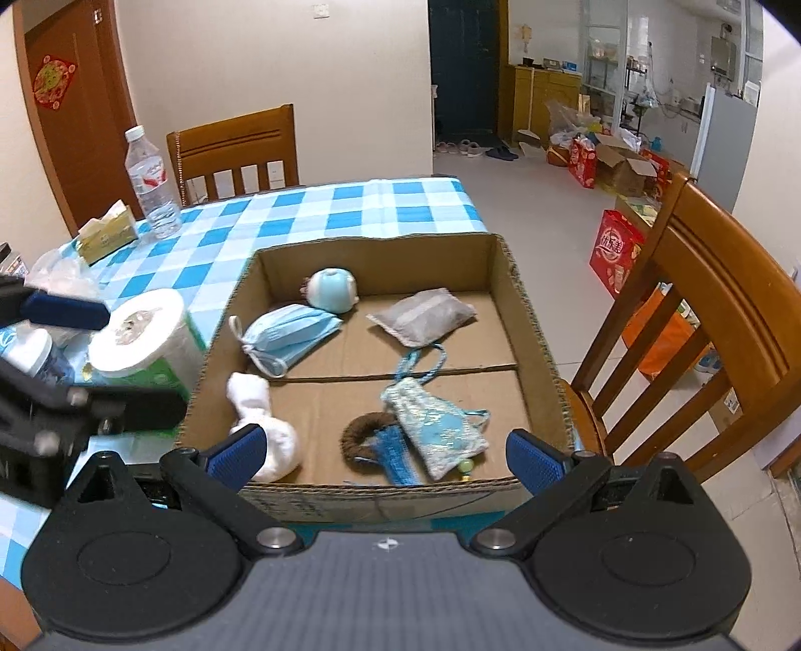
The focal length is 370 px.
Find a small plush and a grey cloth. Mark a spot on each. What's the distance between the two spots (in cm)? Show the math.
Small plush: at (329, 290), depth: about 34.5 cm
Grey cloth: at (424, 317), depth: about 32.8 cm
Gap across the image: about 9.1 cm
Depth gap = 34.5 - 32.8 = 1.7 cm
Total distance = sqrt(gap across the image^2 + depth gap^2) = sqrt(9.1^2 + 1.7^2) = 9.3 cm
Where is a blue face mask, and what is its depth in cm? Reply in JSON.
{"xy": [282, 335], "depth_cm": 30.9}
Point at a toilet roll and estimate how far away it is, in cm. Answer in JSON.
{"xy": [151, 344], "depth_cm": 24.0}
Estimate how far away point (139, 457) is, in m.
0.276
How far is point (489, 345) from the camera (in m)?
0.325
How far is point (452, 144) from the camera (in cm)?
305.8
